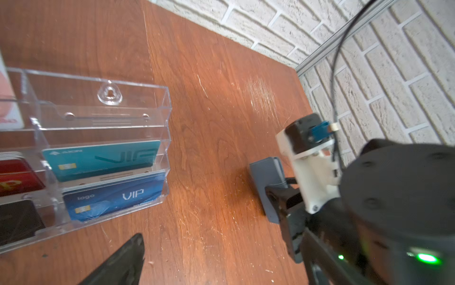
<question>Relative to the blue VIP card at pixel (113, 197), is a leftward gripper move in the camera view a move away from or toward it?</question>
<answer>toward</answer>
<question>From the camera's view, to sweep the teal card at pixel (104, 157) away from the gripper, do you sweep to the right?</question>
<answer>no</answer>
